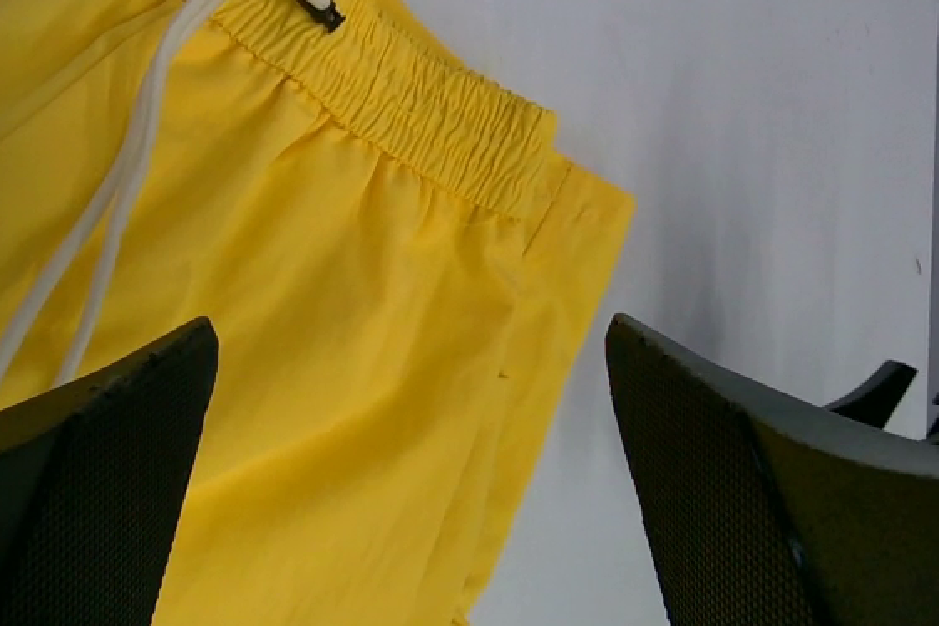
distance gripper fingertips→the drawstring at (126, 178)? In metres, please. Leave out the unit. 0.108
how far till the fingertips are even with the yellow shorts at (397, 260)
In metres, please. Leave out the unit. 0.074
Could you estimate how far the waistband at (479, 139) is from the camera? In metres, please. Leave out the unit. 0.265
Left or right: where is the waistband relative to the jaws? right
Lateral offset, tool tip to the yellow shorts? In metres, please. 0.002 to the left
